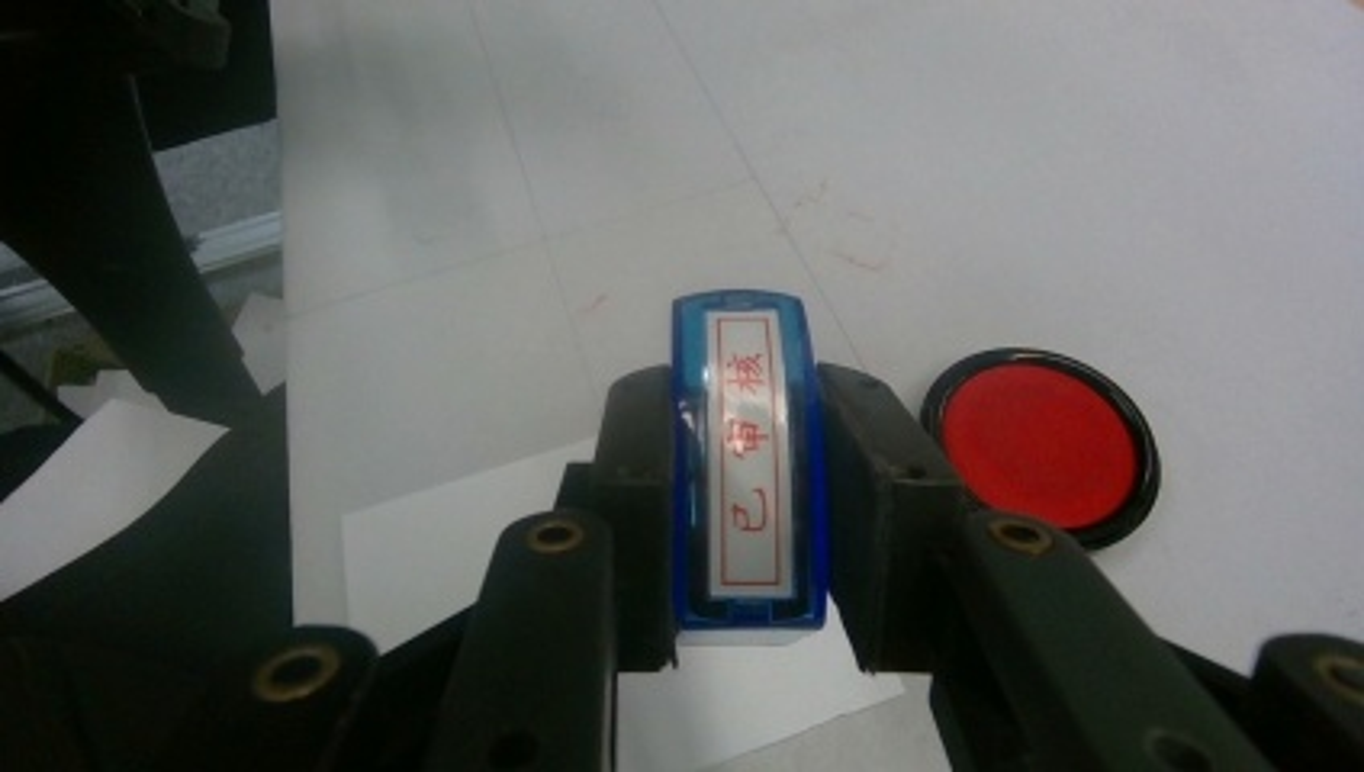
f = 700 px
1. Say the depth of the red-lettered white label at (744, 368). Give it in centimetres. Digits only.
9.3
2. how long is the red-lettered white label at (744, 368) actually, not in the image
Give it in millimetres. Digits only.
37
